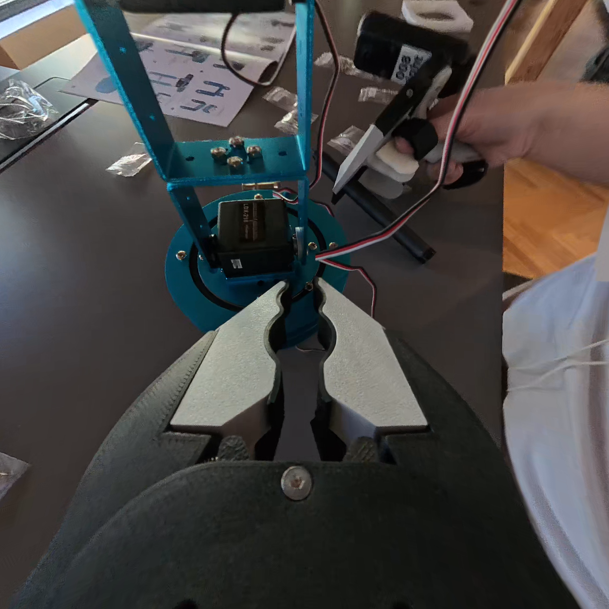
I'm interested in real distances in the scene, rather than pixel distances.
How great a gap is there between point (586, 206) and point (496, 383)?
2.465 m

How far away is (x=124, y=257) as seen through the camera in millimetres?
259

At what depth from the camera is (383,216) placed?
0.838 feet

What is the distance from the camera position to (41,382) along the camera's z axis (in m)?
0.204

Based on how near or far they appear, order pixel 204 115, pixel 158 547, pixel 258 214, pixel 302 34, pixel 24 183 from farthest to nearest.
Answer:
pixel 204 115 → pixel 24 183 → pixel 258 214 → pixel 302 34 → pixel 158 547

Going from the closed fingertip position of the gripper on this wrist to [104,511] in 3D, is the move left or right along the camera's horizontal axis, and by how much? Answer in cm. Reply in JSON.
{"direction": "left", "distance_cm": 3.8}

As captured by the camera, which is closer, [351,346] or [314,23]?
[351,346]

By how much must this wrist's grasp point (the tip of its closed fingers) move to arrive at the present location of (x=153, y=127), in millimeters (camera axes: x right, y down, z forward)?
(-52, -47, -64)

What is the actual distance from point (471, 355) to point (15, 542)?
0.346m

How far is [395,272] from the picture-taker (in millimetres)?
256

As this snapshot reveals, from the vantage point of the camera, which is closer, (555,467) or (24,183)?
(555,467)

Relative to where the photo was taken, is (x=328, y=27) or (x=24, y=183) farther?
(x=328, y=27)

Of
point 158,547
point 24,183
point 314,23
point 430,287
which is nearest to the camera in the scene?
point 158,547

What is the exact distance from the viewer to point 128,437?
62 millimetres

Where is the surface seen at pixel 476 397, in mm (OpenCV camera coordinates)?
(137, 74, 203)

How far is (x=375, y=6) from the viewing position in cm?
56.2

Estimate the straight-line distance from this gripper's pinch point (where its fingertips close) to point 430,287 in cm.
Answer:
15.6

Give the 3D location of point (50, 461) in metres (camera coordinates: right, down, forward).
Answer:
(-0.179, 0.111, 0.180)

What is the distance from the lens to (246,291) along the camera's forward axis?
156 millimetres

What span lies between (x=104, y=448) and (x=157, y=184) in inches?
12.97

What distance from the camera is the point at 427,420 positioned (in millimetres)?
65

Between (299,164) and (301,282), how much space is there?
71mm

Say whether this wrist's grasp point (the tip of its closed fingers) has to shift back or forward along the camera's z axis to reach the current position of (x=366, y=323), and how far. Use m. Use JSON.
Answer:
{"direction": "back", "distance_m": 0.054}

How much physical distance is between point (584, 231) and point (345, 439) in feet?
8.009

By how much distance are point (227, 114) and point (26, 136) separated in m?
0.266

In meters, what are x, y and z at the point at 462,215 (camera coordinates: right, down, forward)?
(0.180, -0.101, 0.291)

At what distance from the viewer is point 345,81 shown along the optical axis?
419mm
